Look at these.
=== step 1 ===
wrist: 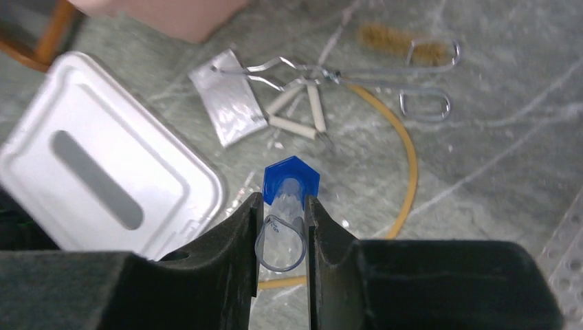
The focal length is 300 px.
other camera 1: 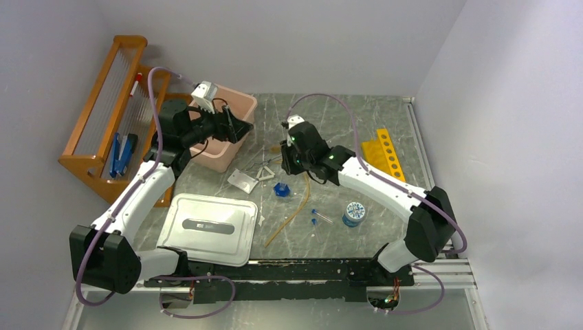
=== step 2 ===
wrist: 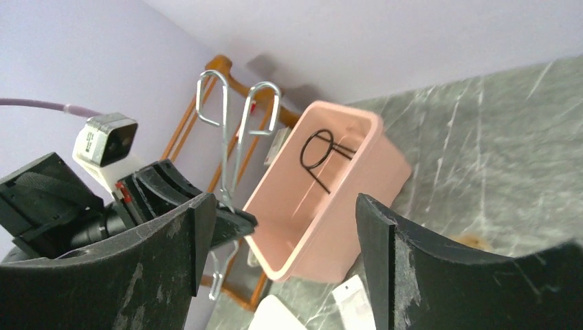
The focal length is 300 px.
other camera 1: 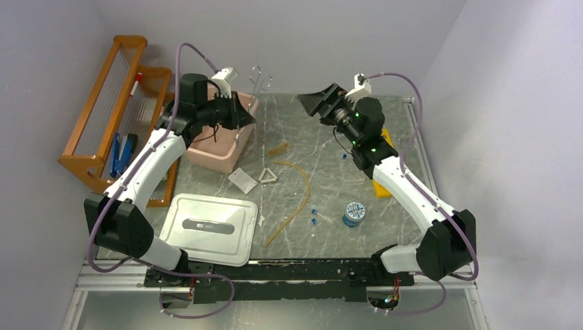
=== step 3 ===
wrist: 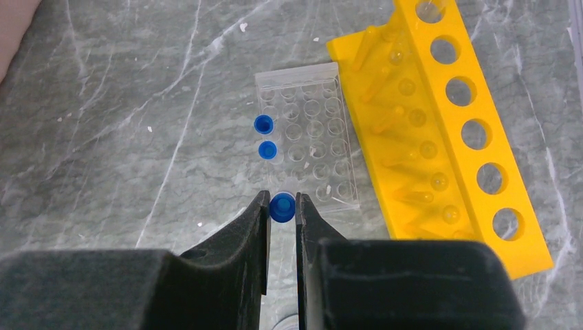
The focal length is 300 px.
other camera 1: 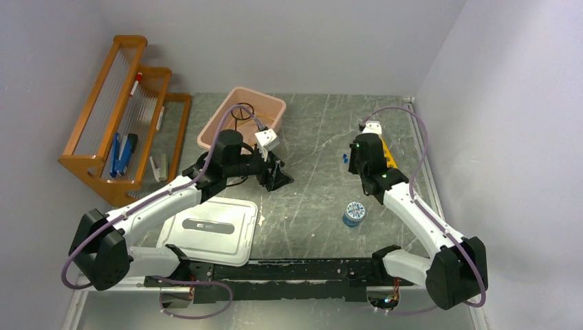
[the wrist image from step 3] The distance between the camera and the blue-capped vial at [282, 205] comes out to 5.5 in.
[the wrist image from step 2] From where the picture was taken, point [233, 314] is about 27.8 in away.
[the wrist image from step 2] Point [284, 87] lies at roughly 32.7 in from the camera.
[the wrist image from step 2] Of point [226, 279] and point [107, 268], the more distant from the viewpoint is point [226, 279].
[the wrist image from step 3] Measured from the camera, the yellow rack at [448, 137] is 8.0 in away.
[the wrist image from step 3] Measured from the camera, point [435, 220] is 10.7 in away.
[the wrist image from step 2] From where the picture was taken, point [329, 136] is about 24.0 in away.
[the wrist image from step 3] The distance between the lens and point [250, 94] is 11.8 in.
